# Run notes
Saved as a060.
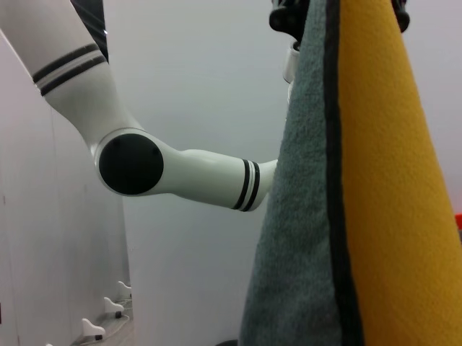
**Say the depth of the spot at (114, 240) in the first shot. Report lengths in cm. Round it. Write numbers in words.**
Three hundred fifty-nine centimetres.

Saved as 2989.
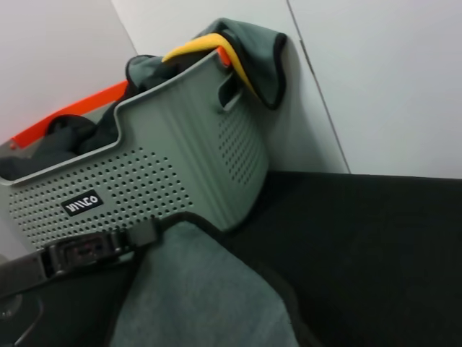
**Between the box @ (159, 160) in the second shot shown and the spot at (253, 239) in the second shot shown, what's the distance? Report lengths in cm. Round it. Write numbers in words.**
Sixteen centimetres.

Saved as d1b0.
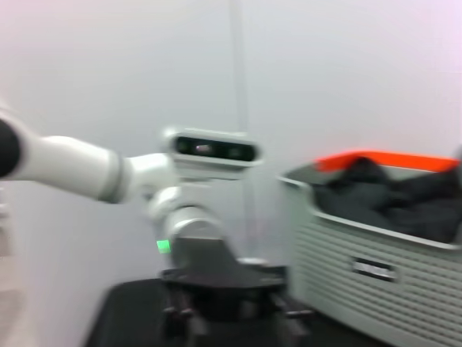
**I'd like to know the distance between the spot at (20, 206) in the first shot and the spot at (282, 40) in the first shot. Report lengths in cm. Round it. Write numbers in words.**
Two hundred nine centimetres.

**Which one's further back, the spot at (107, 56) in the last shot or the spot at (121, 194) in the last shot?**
The spot at (107, 56) in the last shot.

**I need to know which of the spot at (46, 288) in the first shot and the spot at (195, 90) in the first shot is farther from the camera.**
The spot at (46, 288) in the first shot.

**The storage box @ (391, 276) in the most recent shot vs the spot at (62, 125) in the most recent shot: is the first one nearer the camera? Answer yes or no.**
Yes.

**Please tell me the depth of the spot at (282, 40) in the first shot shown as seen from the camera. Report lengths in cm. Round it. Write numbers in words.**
Seventy-one centimetres.

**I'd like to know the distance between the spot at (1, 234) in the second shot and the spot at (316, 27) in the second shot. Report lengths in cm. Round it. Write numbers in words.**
Sixty-one centimetres.

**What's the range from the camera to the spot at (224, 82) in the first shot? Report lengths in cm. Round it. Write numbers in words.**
Seventy-two centimetres.

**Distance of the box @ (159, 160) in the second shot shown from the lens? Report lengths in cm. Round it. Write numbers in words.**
Forty-eight centimetres.

